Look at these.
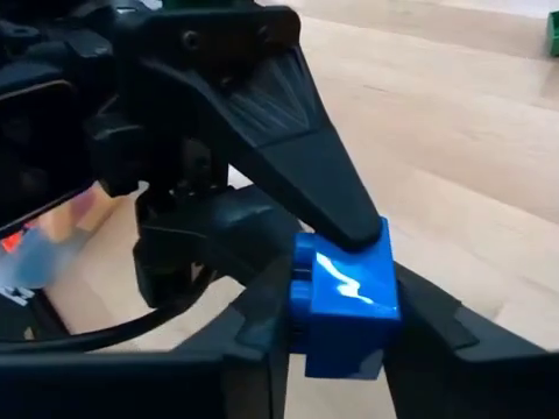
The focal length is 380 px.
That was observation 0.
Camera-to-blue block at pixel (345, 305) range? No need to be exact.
roughly 8 centimetres
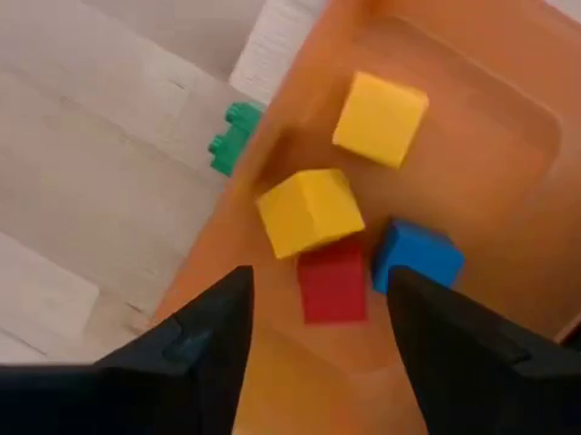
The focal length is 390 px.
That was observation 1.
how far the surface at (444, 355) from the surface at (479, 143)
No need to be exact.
roughly 13 centimetres
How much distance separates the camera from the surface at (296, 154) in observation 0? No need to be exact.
roughly 10 centimetres
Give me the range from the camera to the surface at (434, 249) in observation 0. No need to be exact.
roughly 29 centimetres
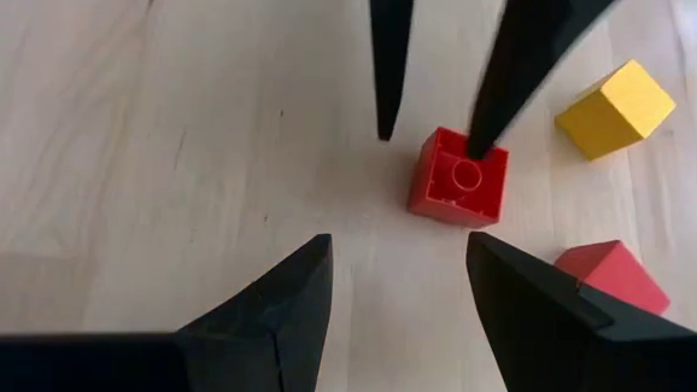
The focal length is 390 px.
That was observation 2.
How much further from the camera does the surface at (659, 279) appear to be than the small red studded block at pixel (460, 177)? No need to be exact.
roughly 3 centimetres
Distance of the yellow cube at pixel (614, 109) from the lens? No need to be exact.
roughly 17 centimetres
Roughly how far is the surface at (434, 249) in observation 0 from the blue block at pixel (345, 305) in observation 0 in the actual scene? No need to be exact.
roughly 24 centimetres
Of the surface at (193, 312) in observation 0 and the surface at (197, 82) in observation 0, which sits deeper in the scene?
the surface at (193, 312) in observation 0
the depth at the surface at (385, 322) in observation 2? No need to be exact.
roughly 16 centimetres
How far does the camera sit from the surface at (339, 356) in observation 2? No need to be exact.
roughly 15 centimetres
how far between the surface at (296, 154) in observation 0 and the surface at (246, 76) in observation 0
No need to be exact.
roughly 4 centimetres
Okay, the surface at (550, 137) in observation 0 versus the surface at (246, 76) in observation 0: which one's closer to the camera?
the surface at (246, 76) in observation 0
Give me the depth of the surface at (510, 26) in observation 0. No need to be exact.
roughly 35 centimetres
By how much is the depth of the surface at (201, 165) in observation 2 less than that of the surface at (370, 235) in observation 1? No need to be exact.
5 centimetres
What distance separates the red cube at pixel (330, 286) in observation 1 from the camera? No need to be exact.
roughly 17 centimetres
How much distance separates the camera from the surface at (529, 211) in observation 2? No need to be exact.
roughly 18 centimetres
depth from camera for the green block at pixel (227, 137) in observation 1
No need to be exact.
roughly 17 centimetres
